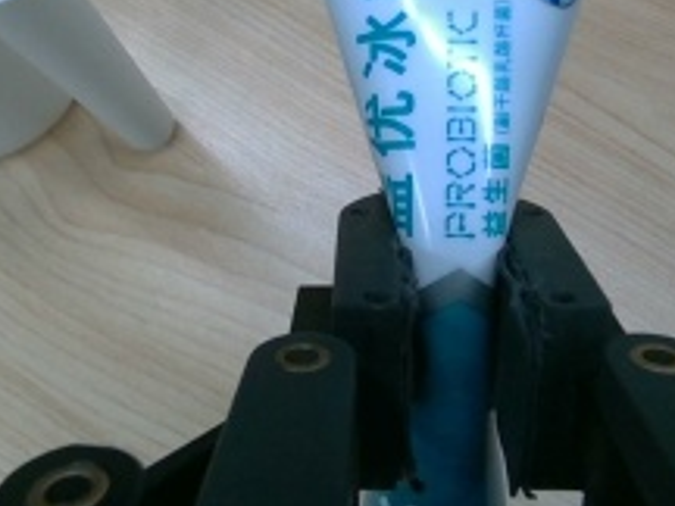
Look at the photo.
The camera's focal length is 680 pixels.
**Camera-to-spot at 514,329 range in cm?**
8.1 centimetres.

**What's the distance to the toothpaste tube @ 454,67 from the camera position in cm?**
7.5 centimetres.

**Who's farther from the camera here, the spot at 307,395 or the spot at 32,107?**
The spot at 32,107.

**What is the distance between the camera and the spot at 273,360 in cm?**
7.1 centimetres.

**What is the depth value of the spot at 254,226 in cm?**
22.5 centimetres.

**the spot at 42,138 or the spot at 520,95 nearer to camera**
The spot at 520,95.

